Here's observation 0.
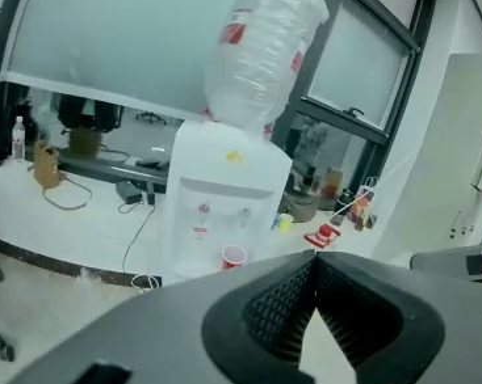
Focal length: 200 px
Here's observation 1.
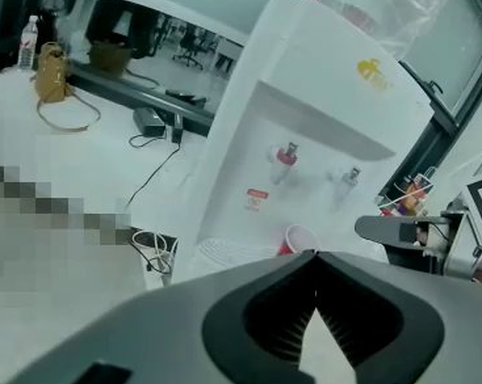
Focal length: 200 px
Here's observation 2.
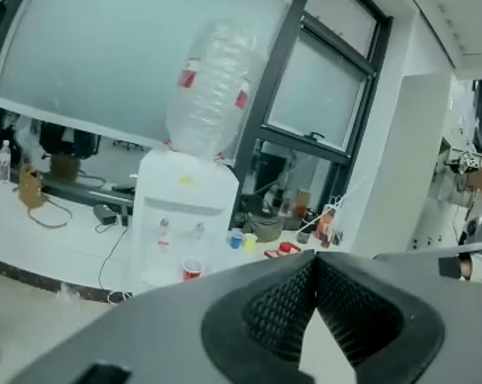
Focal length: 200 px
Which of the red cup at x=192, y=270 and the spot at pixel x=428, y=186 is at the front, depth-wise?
The red cup at x=192, y=270

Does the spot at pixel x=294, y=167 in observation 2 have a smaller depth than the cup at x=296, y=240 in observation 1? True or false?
False

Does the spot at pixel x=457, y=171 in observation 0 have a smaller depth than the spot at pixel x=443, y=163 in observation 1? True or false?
True

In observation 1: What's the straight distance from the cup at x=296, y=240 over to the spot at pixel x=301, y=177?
About 5.1 in

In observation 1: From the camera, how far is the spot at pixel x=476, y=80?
About 22.3 in

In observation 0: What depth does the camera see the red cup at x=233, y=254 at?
About 24.8 in

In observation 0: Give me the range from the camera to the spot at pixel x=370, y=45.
About 37.2 in

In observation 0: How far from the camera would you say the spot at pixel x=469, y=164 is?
About 25.7 in

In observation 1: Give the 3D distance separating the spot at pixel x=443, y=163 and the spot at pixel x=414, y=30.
About 52.7 in

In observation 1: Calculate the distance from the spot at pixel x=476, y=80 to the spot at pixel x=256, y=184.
About 65.7 in

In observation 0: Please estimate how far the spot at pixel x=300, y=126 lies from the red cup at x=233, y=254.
About 38.9 in

